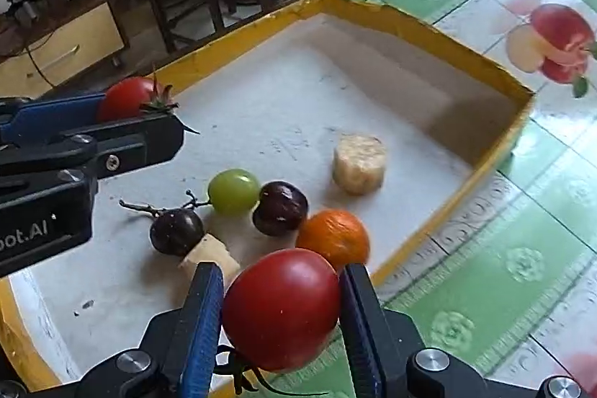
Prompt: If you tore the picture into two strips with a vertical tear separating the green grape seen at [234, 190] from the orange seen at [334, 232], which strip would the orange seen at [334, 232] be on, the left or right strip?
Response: Right

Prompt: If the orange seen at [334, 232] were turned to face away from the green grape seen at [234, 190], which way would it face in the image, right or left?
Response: Right

